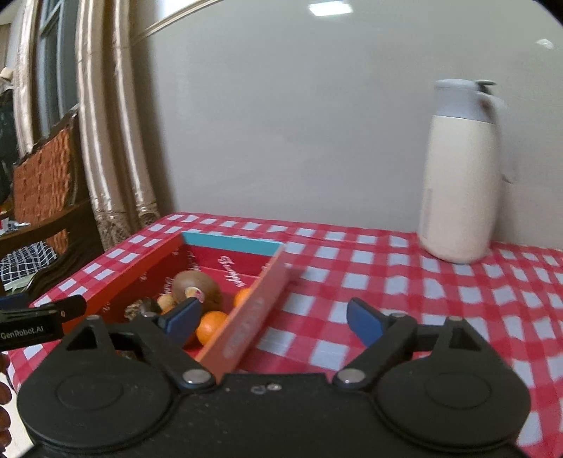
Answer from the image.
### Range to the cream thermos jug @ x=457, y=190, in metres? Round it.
About 0.29 meters.

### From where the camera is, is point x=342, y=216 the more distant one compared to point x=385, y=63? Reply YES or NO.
YES.

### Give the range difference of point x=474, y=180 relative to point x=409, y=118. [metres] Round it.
About -0.12 meters.

